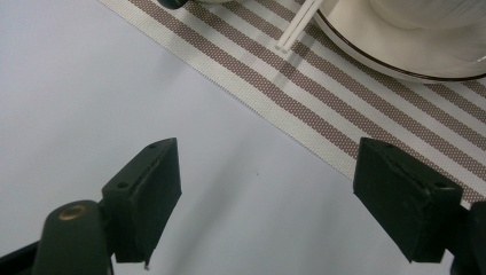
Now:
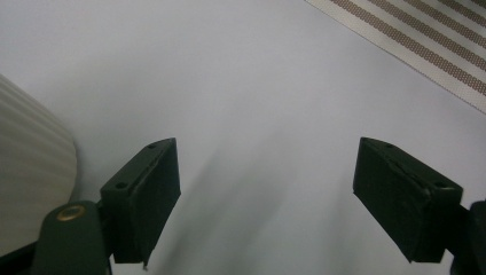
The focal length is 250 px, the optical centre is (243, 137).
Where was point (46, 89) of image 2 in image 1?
out of view
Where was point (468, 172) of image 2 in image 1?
out of view
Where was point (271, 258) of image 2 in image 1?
out of view
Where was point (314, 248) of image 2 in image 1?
out of view
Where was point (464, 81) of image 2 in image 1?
out of view
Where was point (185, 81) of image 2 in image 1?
out of view
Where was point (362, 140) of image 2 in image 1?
on the gripper
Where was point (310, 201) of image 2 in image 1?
out of view
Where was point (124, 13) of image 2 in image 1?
hidden
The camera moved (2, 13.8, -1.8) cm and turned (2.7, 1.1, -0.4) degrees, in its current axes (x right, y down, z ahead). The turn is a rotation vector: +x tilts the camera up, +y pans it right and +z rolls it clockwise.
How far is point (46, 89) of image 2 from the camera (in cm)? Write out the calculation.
Same point in image 1: out of view, so can't triangulate
Depth by eye ~ 13.7 cm
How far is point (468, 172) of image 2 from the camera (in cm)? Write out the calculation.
Same point in image 1: out of view, so can't triangulate
Depth by eye ~ 15.3 cm
